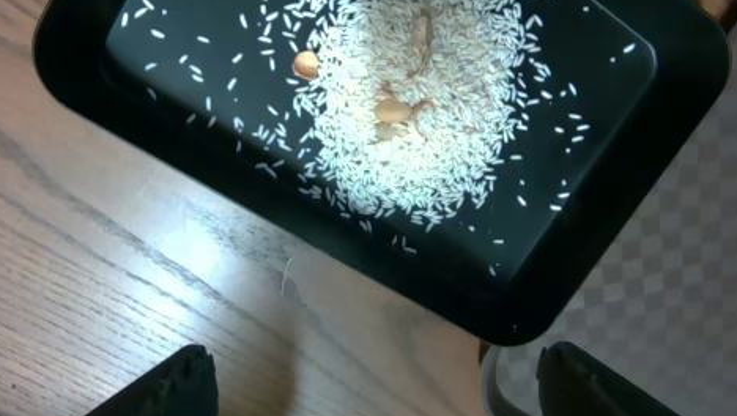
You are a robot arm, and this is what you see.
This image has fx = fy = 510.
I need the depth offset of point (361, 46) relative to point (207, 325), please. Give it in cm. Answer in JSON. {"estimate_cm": -4.0}
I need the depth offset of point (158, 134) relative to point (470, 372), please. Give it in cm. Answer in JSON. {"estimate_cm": -6.7}
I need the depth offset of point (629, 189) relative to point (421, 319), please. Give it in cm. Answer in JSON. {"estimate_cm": -4.4}
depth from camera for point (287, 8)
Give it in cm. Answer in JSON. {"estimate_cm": 24.7}
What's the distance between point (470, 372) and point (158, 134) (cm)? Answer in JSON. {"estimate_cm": 22.4}
